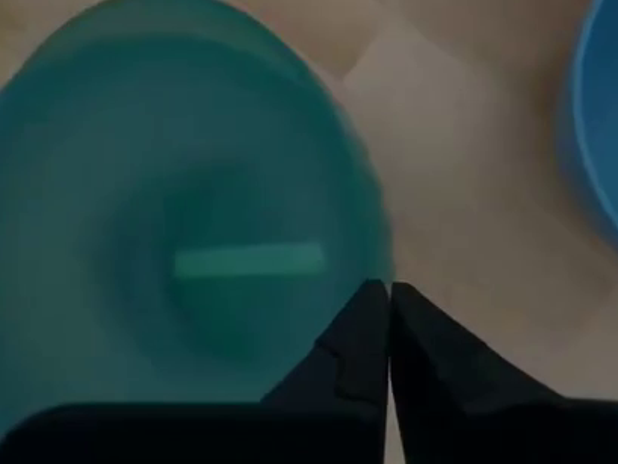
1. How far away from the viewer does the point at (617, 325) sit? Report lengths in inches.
9.0in
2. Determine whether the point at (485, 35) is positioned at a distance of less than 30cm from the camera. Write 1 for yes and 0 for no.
1
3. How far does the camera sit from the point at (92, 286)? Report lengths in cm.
21.1cm
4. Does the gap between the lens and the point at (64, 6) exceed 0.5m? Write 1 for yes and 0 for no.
0
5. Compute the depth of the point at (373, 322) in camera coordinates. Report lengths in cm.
8.2cm
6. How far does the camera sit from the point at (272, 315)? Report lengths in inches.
7.9in
